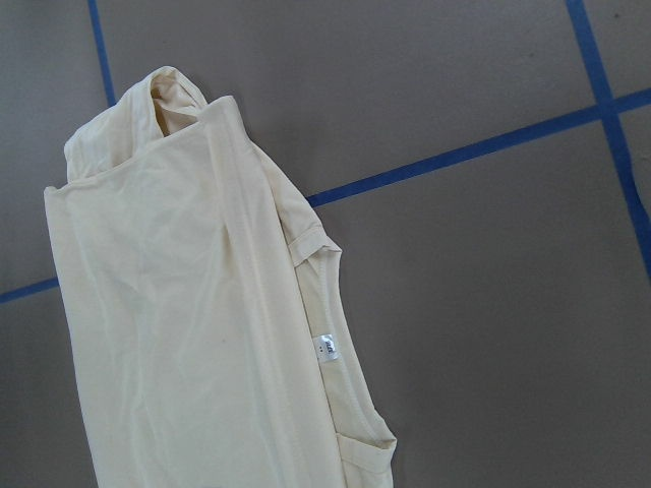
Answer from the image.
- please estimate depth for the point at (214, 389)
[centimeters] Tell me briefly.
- Roughly 40.5 cm.
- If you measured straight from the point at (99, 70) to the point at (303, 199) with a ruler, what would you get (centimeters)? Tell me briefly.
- It comes to 26.2 cm.
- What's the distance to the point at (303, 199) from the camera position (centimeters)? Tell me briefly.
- About 37.9 cm from the camera.
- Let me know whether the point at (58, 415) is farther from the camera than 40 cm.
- yes
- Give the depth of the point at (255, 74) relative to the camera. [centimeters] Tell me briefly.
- Close to 40.2 cm.
